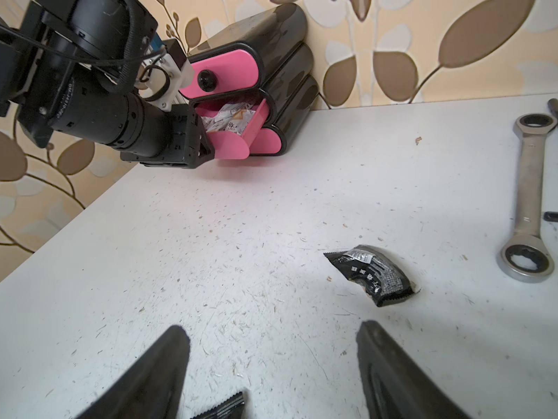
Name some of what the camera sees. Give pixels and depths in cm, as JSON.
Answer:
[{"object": "drawer", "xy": [254, 72], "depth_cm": 35.1}, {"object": "lone black cookie", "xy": [371, 275], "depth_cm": 22.6}]

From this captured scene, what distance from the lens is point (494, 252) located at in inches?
9.15

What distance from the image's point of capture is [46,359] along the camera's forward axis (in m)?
0.300

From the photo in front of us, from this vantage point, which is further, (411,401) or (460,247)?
(460,247)

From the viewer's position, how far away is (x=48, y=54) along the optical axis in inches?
6.63

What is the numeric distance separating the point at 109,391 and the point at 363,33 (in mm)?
514

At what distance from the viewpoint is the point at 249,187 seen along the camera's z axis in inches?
16.37

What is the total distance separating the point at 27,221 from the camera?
1.719ft

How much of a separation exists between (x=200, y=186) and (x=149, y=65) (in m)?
0.236

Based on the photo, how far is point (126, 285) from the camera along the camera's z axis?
34.8 centimetres

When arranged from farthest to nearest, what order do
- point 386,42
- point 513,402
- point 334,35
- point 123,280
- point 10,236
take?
1. point 10,236
2. point 334,35
3. point 386,42
4. point 123,280
5. point 513,402

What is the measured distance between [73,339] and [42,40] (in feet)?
1.097

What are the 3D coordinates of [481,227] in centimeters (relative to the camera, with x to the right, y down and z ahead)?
(20.7, 1.7, 25.2)

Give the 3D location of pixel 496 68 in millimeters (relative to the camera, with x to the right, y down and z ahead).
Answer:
(318, -193, 356)

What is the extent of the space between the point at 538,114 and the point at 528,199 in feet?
0.485

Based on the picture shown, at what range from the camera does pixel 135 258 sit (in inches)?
15.06

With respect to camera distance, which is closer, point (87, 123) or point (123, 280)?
point (87, 123)

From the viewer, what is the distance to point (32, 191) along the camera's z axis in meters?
0.524
